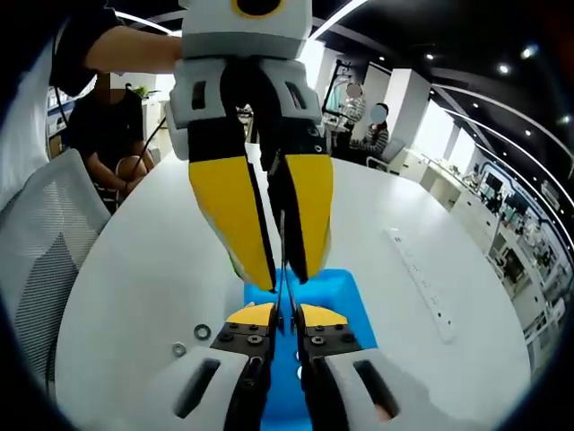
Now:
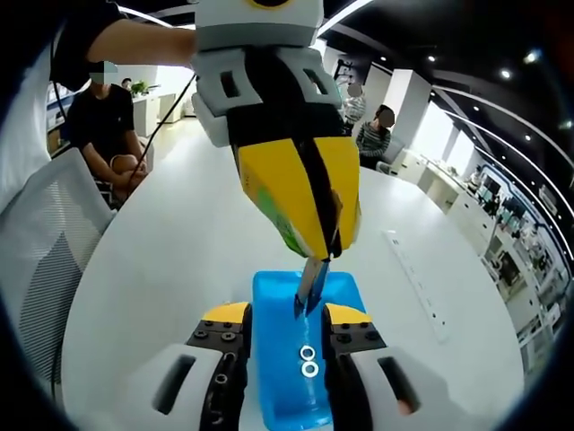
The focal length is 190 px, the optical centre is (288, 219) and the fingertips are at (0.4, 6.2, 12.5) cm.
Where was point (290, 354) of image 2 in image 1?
[283, 356]
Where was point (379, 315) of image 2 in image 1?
[380, 315]
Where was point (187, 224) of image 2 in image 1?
[184, 224]
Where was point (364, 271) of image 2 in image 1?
[364, 269]
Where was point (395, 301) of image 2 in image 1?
[397, 300]
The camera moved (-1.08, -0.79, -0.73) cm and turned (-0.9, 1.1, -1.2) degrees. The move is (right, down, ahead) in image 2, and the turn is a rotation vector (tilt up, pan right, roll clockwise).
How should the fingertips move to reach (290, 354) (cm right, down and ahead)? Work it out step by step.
Same point in image 1: (283, 356)
Lens distortion: too large to triangulate
Estimated depth ≈ 17.2 cm
Right of the camera ≈ 0.2 cm
Down from the camera ≈ 14.9 cm
From the fingertips = (right, down, depth) − fingertips = (0.2, 14.9, 17.2) − (0.4, 6.2, 12.5) = (-0.2, 8.7, 4.7) cm
Would the fingertips close on that exact spot? no
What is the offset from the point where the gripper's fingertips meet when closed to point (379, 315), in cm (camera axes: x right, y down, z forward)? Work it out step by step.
Same point in image 1: (380, 315)
Lens distortion: too large to triangulate
Estimated depth ≈ 23.6 cm
Right of the camera ≈ 13.8 cm
Down from the camera ≈ 14.5 cm
From the fingertips = (right, down, depth) − fingertips = (13.8, 14.5, 23.6) − (0.4, 6.2, 12.5) = (13.4, 8.3, 11.1) cm
Would the fingertips close on that exact spot? no
